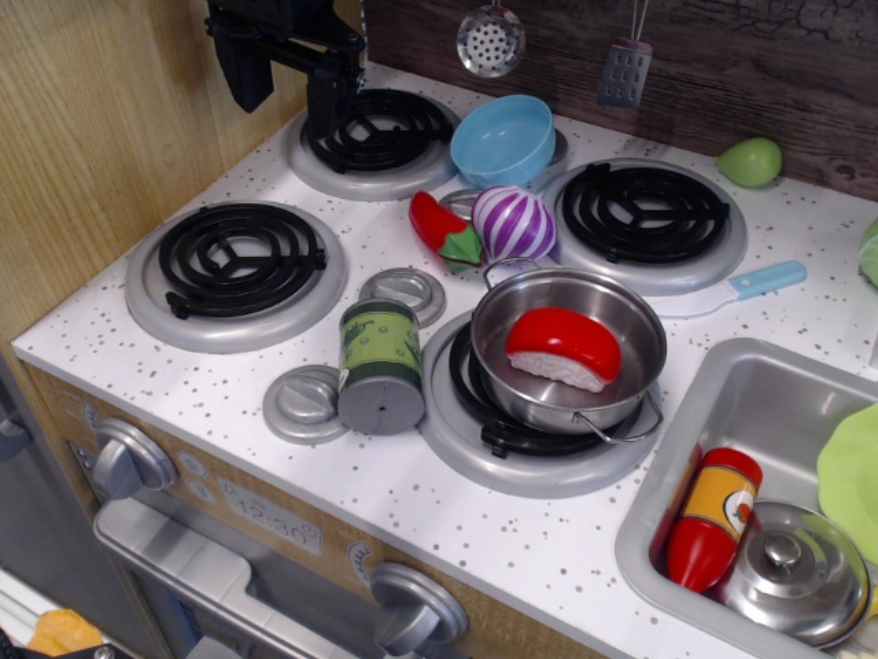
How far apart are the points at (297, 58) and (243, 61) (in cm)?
4.0
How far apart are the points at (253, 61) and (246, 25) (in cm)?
2.2
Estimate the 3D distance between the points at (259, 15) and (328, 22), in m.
0.04
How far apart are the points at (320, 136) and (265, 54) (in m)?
0.05
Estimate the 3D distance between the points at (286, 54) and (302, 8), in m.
0.03
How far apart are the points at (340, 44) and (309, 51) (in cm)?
3.2
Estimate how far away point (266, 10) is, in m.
0.43
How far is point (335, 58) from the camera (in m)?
0.45
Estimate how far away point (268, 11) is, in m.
0.43
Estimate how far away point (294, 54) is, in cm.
45.8
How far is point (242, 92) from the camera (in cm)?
49.0
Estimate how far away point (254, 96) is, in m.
0.50
